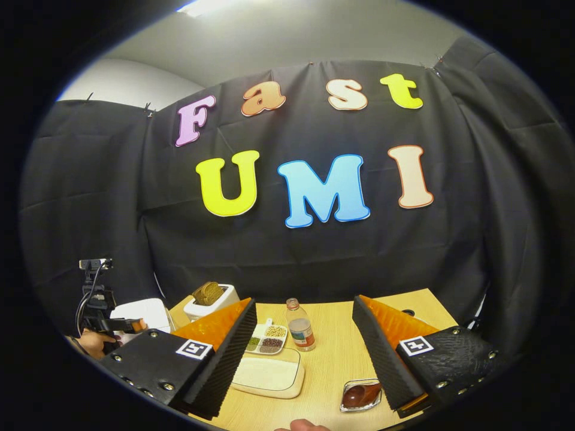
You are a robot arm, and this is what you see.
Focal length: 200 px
- From where this photo was taken, how far away is point 414,340?
- 5.7 centimeters from the camera.
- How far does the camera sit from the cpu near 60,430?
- No cpu in view, so I can't say.
- At which pixel can you see a light wooden table, and how far away, in cm?
- 331,359, 37.3 centimeters
